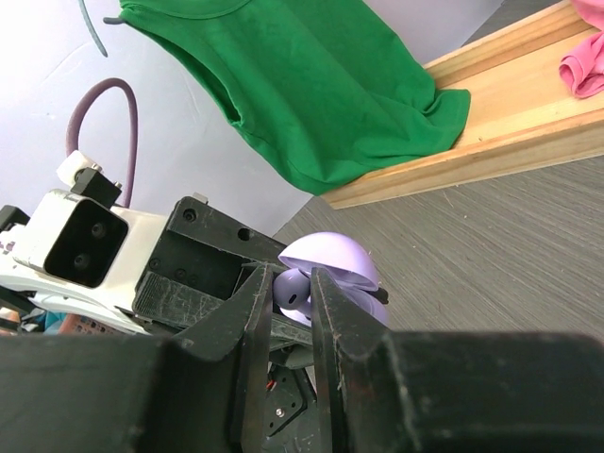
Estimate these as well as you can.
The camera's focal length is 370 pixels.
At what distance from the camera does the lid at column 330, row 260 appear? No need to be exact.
15 centimetres.
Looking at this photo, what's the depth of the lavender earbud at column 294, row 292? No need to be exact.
15 centimetres.
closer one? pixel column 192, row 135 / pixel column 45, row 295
Pixel column 45, row 295.
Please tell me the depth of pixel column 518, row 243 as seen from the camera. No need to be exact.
39 centimetres.
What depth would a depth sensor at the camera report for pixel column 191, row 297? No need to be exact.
19 centimetres.
